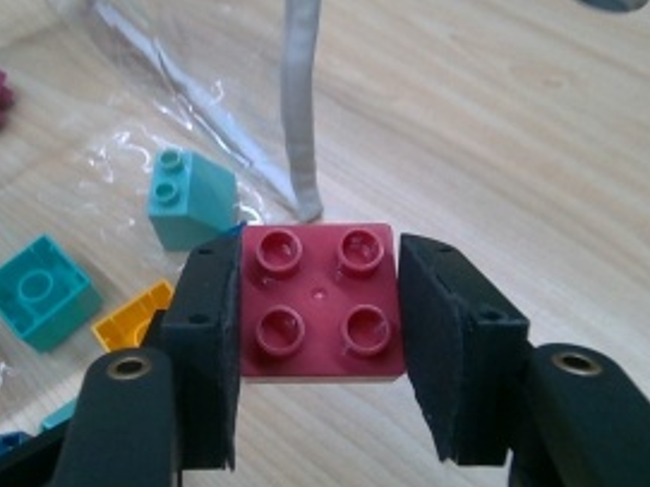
The dark red four-stud brick at 320,301 is at a depth of 10.8 centimetres.
The surface at 476,433 sits 7.9 centimetres from the camera.
Of the surface at 380,209 and the surface at 557,370, the one in front from the camera's view is the surface at 557,370.
The distance between the lens and the surface at 368,171 is 25.0 centimetres.
The dark red four-stud brick at 320,301 lies at a distance from the surface at 557,370 of about 4.9 centimetres.
The surface at 375,277 sits 11.2 centimetres from the camera.
The real-world distance between the surface at 380,209 and the surface at 476,433 is approximately 16.6 centimetres.
